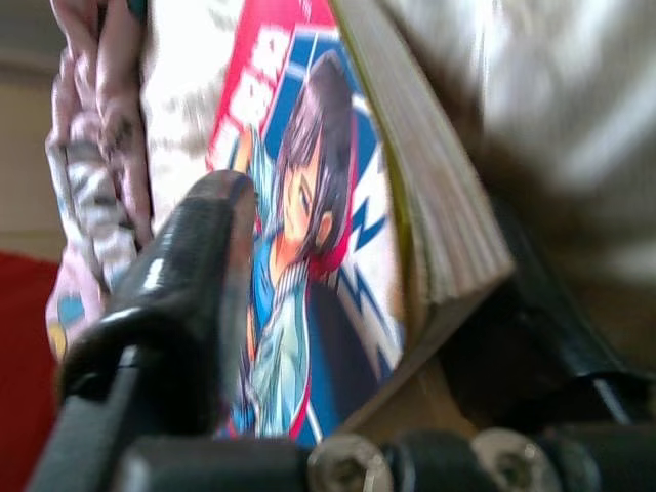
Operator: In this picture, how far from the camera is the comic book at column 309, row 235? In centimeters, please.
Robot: Seen from the camera, the comic book at column 309, row 235 lies at a depth of 11.2 centimeters.
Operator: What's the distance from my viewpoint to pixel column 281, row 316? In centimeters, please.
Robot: From where the picture was taken, pixel column 281, row 316 is about 12.5 centimeters away.
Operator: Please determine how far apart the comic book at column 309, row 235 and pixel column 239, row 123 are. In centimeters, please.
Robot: Taking depth into account, the comic book at column 309, row 235 and pixel column 239, row 123 are 8.7 centimeters apart.
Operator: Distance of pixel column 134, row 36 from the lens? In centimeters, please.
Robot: From the lens, pixel column 134, row 36 is about 44.3 centimeters away.
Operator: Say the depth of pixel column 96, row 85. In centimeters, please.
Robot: Measured from the camera, pixel column 96, row 85 is 44.3 centimeters away.
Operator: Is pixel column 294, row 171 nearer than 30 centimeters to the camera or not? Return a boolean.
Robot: true
